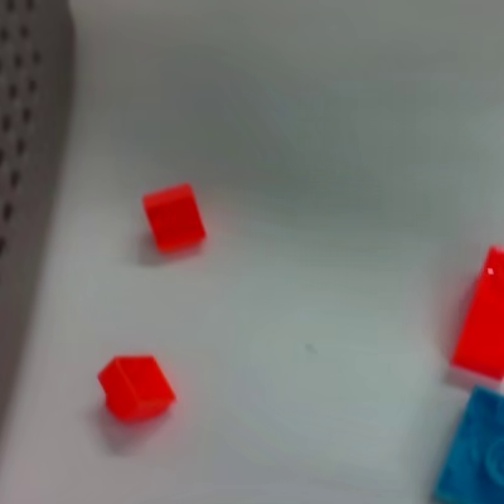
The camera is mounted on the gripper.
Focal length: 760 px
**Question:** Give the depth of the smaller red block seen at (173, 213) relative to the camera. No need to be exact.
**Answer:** 23 cm

